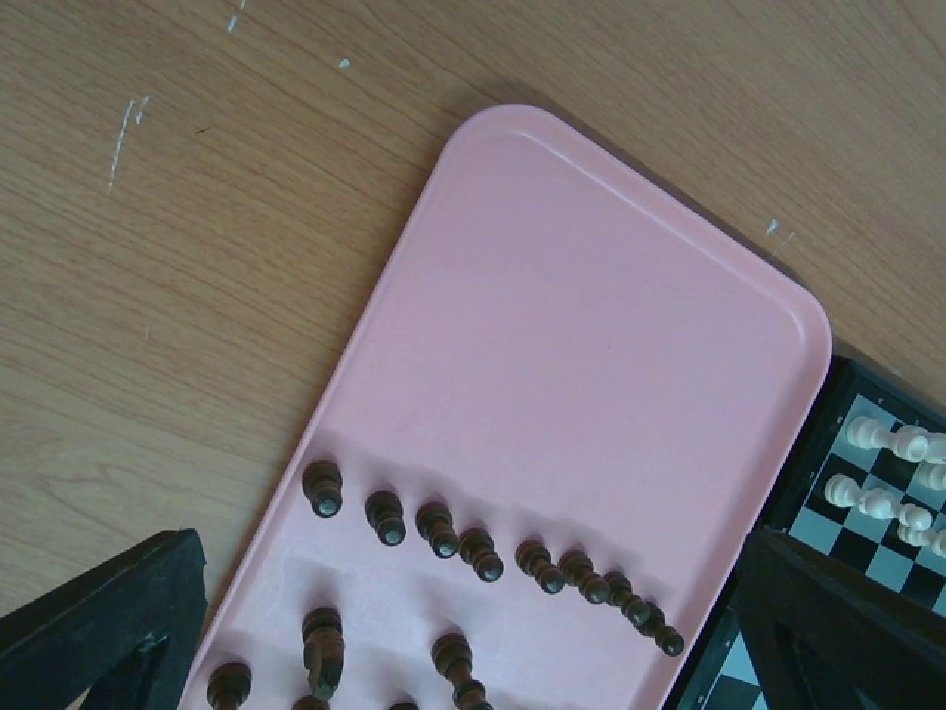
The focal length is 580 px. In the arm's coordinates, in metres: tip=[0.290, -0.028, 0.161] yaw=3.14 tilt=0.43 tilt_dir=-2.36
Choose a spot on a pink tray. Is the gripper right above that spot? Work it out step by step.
Pink tray: at (593, 340)
Going straight down, the gripper lands at: (359, 397)
Error right in the image ≈ 0.105 m
Error up in the image ≈ 0.019 m
Image right, in the arm's axes = (cos(yaw), sin(yaw)) = (cos(3.14), sin(3.14)) = (-1.000, 0.002)
Image up, in the arm's axes = (-sin(yaw), cos(yaw)) = (-0.002, -1.000)
Move = error right × image right + error up × image up = 0.105 × (-1.000, 0.002) + 0.019 × (-0.002, -1.000) = (-0.105, -0.019) m
Goal = tip + move = (0.290, -0.028) + (-0.105, -0.019) = (0.185, -0.047) m
Length of the move = √((-0.105)² + (-0.019)²) = 0.107 m
Lined up (within 0.02 m)? 0.107 ≥ 0.02, so no
